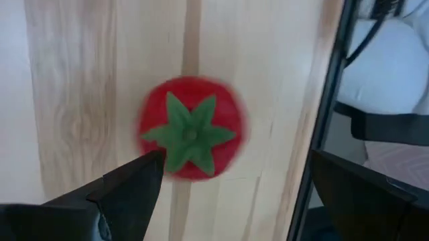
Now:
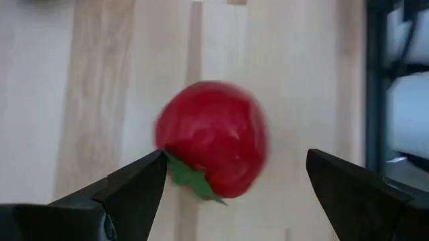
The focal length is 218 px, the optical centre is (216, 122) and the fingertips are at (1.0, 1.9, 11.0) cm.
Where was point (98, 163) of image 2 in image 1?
[90, 139]
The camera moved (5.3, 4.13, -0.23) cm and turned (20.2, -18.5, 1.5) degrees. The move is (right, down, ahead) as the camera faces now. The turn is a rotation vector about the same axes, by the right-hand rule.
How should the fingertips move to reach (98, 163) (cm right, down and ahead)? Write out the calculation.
Match in image 1: (90, 139)
Lens distortion: small
Corrected for the turn = (90, 139) rotated by (-20.2, 18.5, -1.5) degrees = (167, 218)
Shift in x = 167 − 98 = 69 px
Pixels from centre = 167 − 216 = -49 px
Depth = (focal length × move right − pixels from centre × move ahead) ÷ shift = (218 × 5.3 − (-49) × (-0.23)) ÷ 69 = (1155.4 − 11.27) ÷ 69 = 1144.13 ÷ 69 = 16.6 cm
Right of the camera = (x − centre x) × depth ÷ focal length = (98 − 216) × 16.6 ÷ 218 = -9.0 cm
Down from the camera = (y − centre y) × depth ÷ focal length = (163 − 122) × 16.6 ÷ 218 = 3.1 cm
From the fingertips = (right, down, depth) − fingertips = (-9.0, 3.1, 16.6) − (1.0, 1.9, 11.0) = (-10.0, 1.2, 5.6) cm
Between the fingers? no
